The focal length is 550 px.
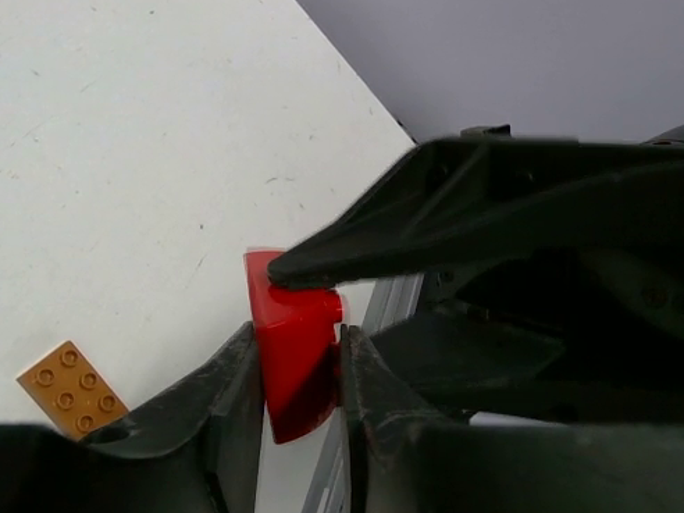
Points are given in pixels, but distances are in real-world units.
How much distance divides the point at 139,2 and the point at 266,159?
15.6cm

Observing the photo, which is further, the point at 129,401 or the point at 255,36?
the point at 255,36

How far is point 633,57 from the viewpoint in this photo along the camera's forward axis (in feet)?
1.988

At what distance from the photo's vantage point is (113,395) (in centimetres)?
29.7

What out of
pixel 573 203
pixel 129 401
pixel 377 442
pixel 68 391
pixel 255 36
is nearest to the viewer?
pixel 377 442

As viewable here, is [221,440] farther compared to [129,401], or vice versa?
[129,401]

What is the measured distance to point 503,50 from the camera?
0.633 metres

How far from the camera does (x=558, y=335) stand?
0.176m

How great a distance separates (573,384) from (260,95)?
41.4 cm

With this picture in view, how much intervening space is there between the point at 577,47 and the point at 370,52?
0.232 meters

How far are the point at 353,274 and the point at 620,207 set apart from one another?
0.216 feet

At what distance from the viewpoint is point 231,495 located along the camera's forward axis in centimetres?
9.1

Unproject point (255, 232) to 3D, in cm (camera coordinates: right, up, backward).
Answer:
(-6.9, 1.9, -43.5)

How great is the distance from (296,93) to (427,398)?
43.8 centimetres

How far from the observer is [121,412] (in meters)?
0.301

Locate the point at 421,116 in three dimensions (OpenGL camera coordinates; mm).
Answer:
(103, 180, -713)

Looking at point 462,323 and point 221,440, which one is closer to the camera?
point 221,440

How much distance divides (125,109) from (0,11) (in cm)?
9.2

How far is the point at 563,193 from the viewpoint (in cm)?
13.4

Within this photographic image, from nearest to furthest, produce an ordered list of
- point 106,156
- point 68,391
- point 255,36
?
point 68,391
point 106,156
point 255,36

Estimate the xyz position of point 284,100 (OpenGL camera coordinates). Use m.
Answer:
(-0.055, 0.147, -0.521)

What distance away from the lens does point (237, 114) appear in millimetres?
466

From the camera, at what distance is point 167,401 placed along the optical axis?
0.090m
